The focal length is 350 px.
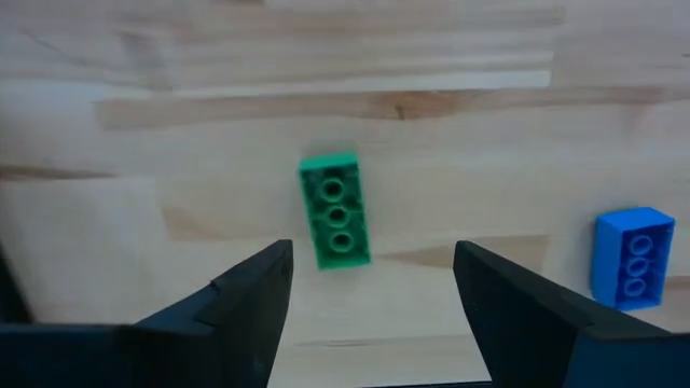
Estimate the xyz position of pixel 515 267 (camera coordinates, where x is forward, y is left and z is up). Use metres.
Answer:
(0.086, -0.042, -0.017)

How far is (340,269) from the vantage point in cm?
24.4

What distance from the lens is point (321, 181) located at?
0.197 meters

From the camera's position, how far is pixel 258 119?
0.662 ft

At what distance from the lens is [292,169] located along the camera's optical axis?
0.702ft

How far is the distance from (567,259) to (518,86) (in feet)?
0.429

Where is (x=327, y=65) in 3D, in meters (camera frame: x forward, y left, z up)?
(0.191, 0.011, 0.073)

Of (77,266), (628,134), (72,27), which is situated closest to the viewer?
(72,27)

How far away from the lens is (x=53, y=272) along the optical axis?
0.785 ft

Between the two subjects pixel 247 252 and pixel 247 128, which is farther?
pixel 247 252

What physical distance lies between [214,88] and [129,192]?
87mm

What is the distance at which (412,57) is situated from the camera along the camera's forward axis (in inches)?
7.49

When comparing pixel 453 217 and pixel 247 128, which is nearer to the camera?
pixel 247 128

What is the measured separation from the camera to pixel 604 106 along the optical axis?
7.99 inches

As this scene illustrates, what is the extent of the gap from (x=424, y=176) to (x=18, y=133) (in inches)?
9.47

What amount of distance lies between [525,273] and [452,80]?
14.2cm

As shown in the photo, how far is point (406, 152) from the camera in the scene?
21.2cm

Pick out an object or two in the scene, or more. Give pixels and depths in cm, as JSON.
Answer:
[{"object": "small green studded plastic brick", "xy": [335, 224], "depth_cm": 20.3}]
